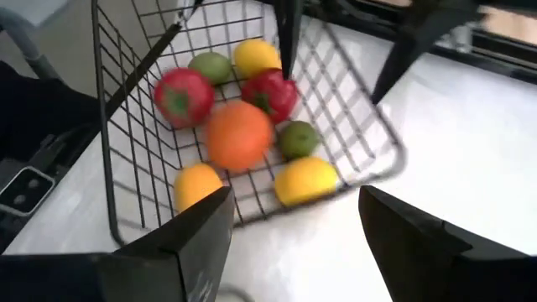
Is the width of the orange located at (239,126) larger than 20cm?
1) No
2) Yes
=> 1
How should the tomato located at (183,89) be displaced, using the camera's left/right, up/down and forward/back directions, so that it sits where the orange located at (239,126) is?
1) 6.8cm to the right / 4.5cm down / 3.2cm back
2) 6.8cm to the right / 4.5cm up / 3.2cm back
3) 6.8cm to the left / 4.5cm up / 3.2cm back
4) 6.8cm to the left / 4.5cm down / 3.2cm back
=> 1
